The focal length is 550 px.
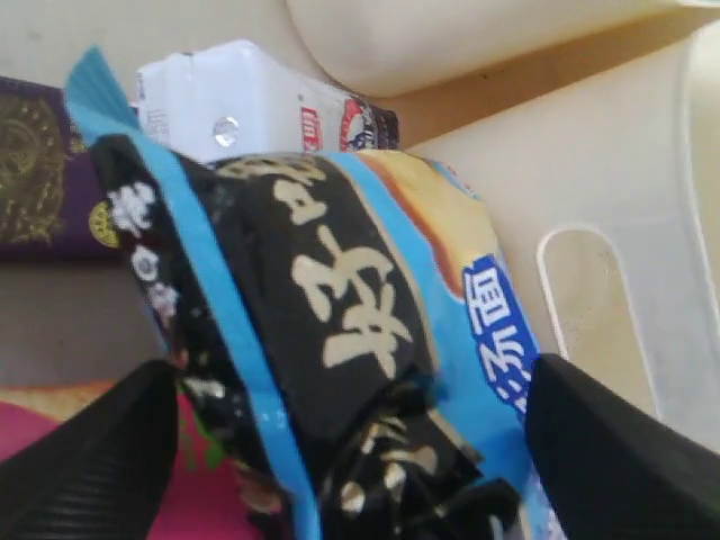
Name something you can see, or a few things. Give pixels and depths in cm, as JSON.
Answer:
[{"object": "dark purple box", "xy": [34, 169], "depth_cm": 15.0}, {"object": "blue-black bag", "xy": [338, 315], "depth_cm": 9.1}, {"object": "small white box", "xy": [225, 101], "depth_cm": 14.6}]

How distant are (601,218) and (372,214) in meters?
0.099

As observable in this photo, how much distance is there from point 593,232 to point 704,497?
0.121 metres

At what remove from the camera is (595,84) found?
7.58 inches

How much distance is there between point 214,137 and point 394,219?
0.199 feet

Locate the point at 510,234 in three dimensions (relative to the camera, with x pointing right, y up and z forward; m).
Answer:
(0.055, 0.005, 0.202)

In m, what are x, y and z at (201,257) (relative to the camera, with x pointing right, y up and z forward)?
(-0.023, -0.001, 0.082)

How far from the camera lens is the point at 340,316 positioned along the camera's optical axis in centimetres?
9.1

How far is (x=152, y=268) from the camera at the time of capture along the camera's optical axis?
0.084 metres

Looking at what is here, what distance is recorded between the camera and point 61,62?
0.188 meters

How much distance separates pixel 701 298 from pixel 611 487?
0.313 ft

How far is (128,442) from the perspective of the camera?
0.093 metres

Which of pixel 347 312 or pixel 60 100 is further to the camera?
pixel 60 100

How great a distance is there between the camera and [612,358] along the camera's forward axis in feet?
0.617

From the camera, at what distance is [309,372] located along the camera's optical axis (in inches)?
3.29

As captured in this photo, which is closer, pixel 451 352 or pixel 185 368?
pixel 185 368

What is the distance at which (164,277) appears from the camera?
0.084 m
